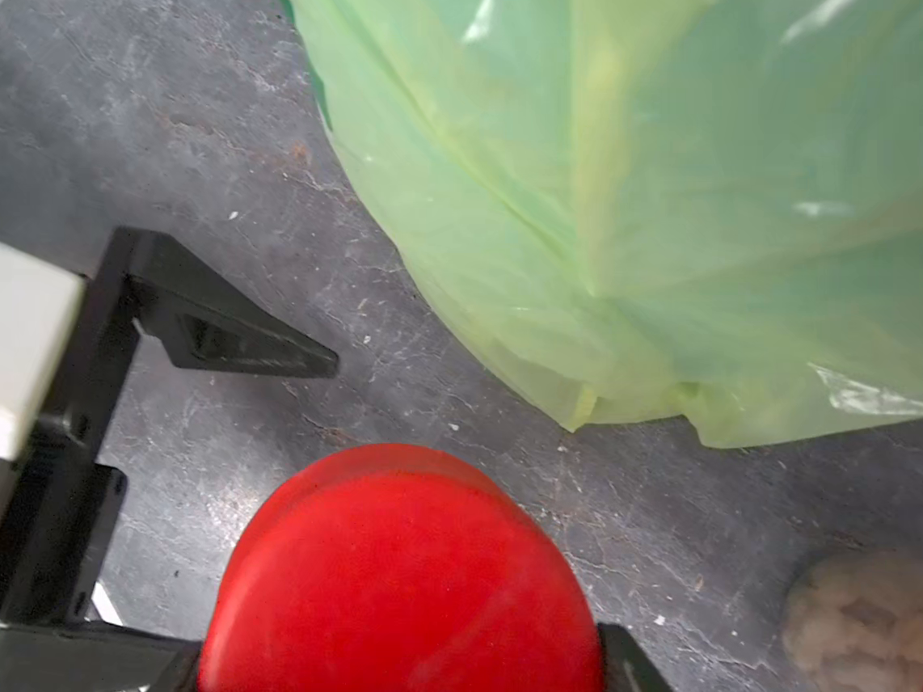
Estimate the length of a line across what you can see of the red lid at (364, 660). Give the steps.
True size ~ 6.0 cm
Opposite edges: (202, 662), (599, 659)
Size in the image = sqrt((599 - 202)**2 + (662 - 659)**2) = 397 px
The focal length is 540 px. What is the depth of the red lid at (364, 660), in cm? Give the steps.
Distance from the camera = focal length * true size / size in the image = 540 * 6.0 / 397 = 8.2 cm
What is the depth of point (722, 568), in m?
0.264
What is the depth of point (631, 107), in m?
0.069
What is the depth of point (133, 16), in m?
0.420
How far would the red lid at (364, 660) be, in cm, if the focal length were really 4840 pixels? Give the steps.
Distance from the camera = focal length * true size / size in the image = 4840 * 6.0 / 397 = 73.1 cm
